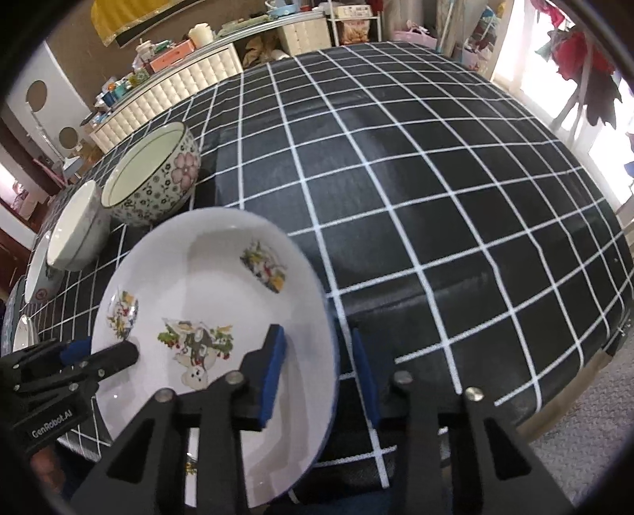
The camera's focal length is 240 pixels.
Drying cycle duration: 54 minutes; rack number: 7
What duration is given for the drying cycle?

The drying cycle duration is given as 54 minutes.

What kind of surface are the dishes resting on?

They are resting on a table with a black covering marked by a grid of white lines.

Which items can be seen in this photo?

A decorated white plate, several bowls, a black table covering with white lines, black gripper jaws with blue pads, and a cluttered counter in the background are visible.

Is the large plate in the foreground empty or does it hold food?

Empty

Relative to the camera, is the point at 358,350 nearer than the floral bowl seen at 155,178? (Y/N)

Y

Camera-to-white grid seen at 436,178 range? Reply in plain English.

Its depth is about 16.2 centimetres.

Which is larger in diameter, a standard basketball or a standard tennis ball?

A standard basketball

